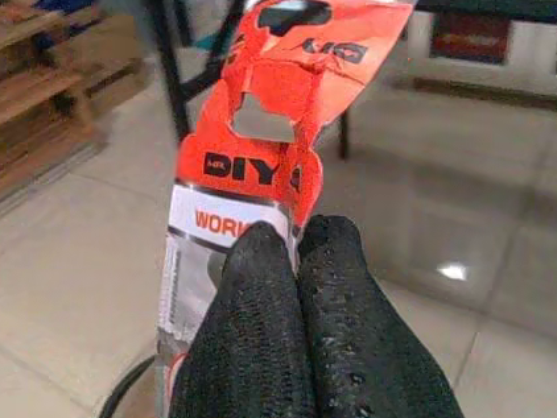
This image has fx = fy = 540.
range to the surface at column 268, row 317: 7 cm
red wrapper pixel: column 312, row 87
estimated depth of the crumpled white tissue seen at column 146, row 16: Not in the image
